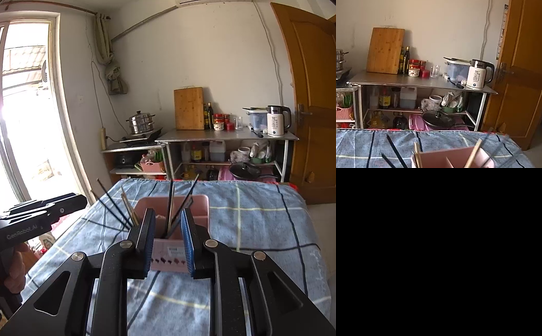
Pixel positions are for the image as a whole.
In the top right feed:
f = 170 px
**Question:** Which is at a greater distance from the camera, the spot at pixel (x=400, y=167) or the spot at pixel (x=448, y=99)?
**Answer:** I think the spot at pixel (x=448, y=99).

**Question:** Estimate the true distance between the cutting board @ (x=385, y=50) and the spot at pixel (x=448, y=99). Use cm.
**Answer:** I'd say 77 cm.

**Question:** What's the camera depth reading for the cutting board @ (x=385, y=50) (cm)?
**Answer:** The camera is 150 cm from the cutting board @ (x=385, y=50).

